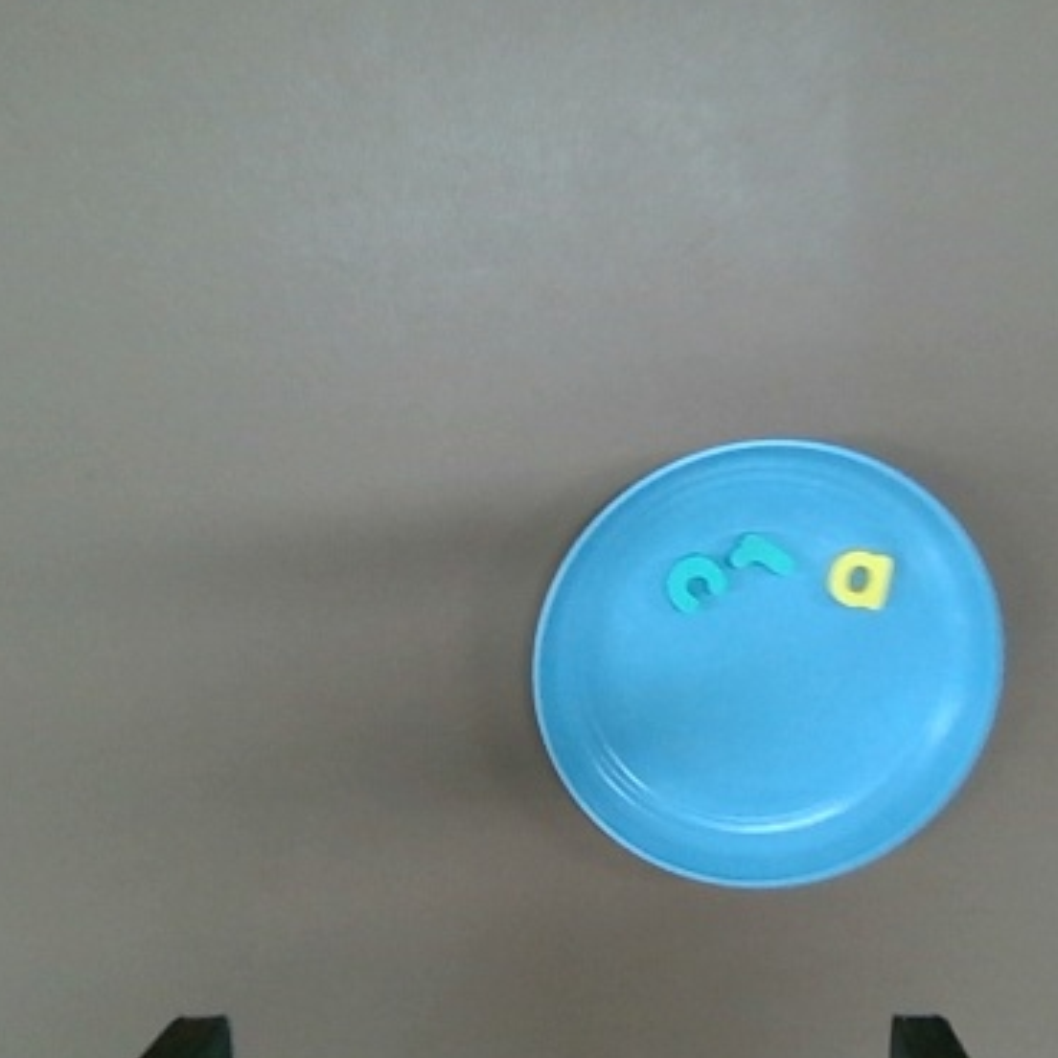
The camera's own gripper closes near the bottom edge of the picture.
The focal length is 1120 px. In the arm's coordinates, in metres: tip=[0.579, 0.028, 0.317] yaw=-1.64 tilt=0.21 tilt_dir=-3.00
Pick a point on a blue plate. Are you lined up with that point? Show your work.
Blue plate: at (771, 662)
Where the gripper would land: (575, 562)
Gap right in the picture ≈ 0.084 m
Gap up in the picture ≈ -0.051 m
Picture right, in the arm's axes = (cos(yaw), sin(yaw)) = (cos(-1.64), sin(-1.64)) = (-0.069, -0.998)
Picture up, in the arm's axes = (-sin(yaw), cos(yaw)) = (0.998, -0.069)
Move = gap right · picture right + gap up · picture up = 0.084 · (-0.069, -0.998) + (-0.051) · (0.998, -0.069) = (-0.057, -0.080) m
Goal = tip + move = (0.579, 0.028) + (-0.057, -0.080) = (0.522, -0.052) m
Length of the move = √((-0.057)² + (-0.080)²) = 0.098 m
Lined up (within 0.02 m)? 0.098 ≥ 0.02, so no
